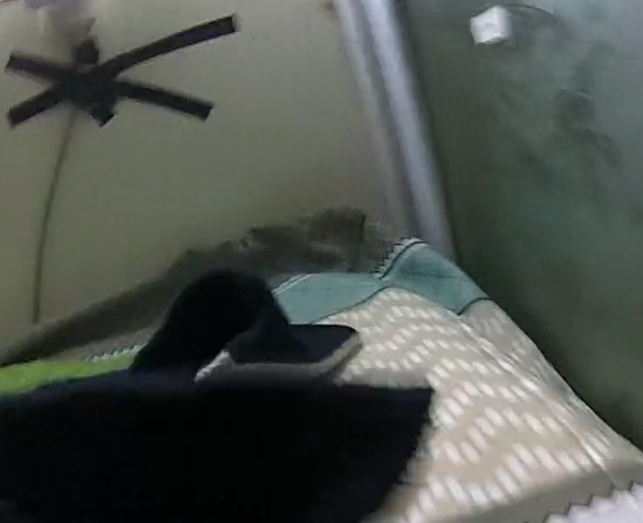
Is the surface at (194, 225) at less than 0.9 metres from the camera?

yes

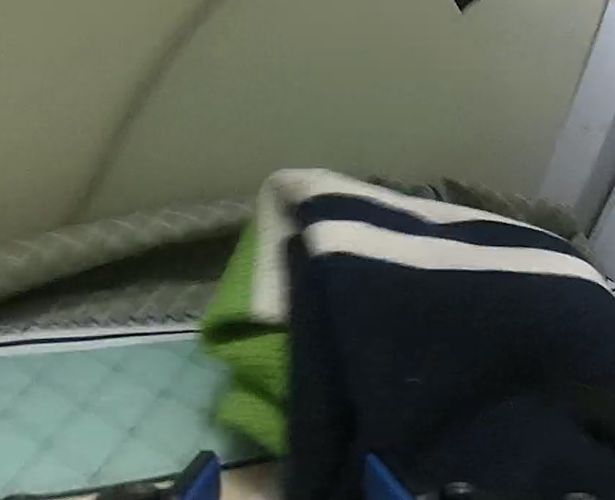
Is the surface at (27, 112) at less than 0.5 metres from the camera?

yes

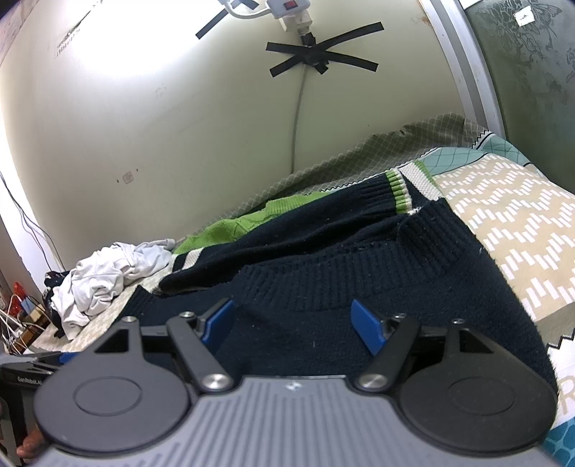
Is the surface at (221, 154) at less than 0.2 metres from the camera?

no

